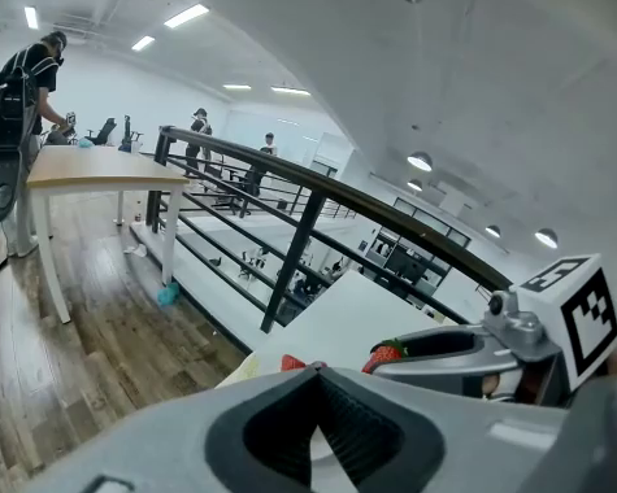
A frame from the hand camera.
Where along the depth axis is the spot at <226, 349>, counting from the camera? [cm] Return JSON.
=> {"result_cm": 98.5}
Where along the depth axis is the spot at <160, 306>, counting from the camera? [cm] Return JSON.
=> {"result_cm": 105.3}
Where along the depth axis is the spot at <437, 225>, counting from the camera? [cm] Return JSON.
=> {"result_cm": 658.6}
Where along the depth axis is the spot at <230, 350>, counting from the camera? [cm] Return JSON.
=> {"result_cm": 98.4}
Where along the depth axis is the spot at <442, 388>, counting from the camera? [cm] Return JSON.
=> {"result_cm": 9.3}
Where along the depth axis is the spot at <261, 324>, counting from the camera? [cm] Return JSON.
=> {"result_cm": 110.0}
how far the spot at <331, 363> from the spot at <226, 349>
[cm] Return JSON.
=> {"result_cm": 96.9}
